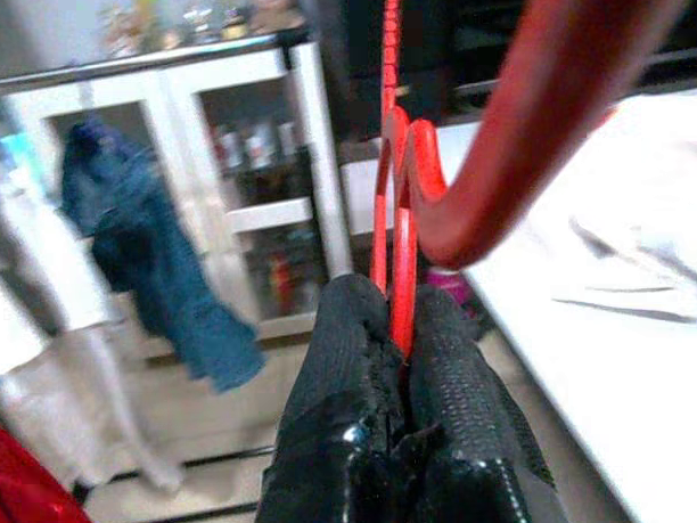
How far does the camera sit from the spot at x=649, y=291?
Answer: Along the camera's viewing axis, the spot at x=649, y=291 is 300 millimetres out.
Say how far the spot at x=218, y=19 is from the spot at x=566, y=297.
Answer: Going straight from the spot at x=218, y=19 to the spot at x=566, y=297 covers 1230 millimetres.
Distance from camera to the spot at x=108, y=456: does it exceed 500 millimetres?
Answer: Yes
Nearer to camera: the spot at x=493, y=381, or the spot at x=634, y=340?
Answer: Depth-wise, of the spot at x=493, y=381 and the spot at x=634, y=340, the nearer is the spot at x=493, y=381.
